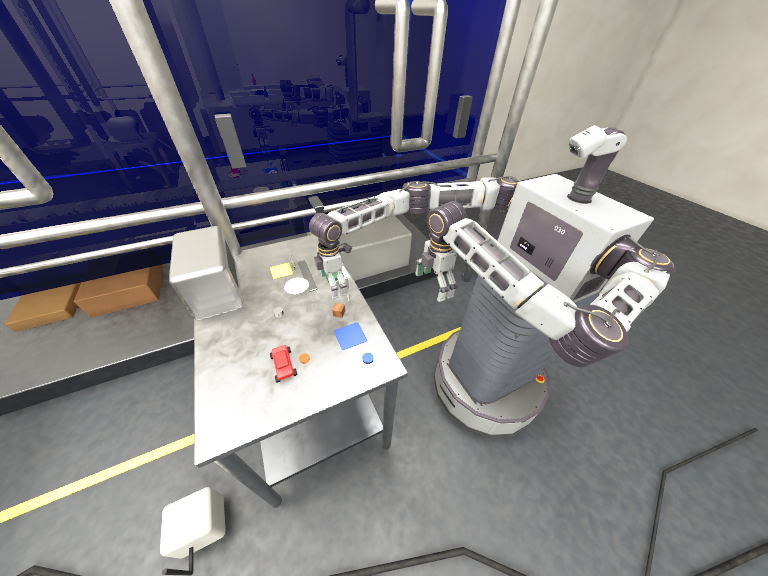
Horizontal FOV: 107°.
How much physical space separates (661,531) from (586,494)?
0.303 metres

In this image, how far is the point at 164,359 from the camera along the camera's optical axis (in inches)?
71.07

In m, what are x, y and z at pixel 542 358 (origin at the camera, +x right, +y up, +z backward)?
(0.731, -0.325, -1.310)

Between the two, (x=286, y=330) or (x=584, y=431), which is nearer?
(x=286, y=330)

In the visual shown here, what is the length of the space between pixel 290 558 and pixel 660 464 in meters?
1.862

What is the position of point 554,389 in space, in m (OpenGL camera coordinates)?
(1.058, -0.630, -1.763)

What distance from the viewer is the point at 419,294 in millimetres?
2340

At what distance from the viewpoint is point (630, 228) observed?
0.766m

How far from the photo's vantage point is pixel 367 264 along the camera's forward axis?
218.5 centimetres

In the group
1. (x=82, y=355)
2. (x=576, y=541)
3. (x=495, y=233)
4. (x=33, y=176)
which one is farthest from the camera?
(x=495, y=233)

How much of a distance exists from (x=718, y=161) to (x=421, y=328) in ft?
14.220

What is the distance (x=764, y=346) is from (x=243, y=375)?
3381 millimetres

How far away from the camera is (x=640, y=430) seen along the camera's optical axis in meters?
1.597

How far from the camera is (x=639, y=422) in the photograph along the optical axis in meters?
1.629

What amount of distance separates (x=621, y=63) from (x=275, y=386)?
5196mm

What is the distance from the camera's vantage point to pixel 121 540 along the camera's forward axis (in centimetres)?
121.7

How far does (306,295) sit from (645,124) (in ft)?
17.253

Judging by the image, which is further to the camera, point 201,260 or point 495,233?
point 495,233

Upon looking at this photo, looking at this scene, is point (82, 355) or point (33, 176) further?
point (82, 355)

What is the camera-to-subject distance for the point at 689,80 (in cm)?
341.7

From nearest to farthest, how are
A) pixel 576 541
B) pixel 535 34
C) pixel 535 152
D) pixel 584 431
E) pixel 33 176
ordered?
pixel 33 176
pixel 576 541
pixel 535 34
pixel 584 431
pixel 535 152

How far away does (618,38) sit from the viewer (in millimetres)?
3256

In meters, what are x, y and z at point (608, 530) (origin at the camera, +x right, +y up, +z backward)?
(1.010, -1.091, -1.279)
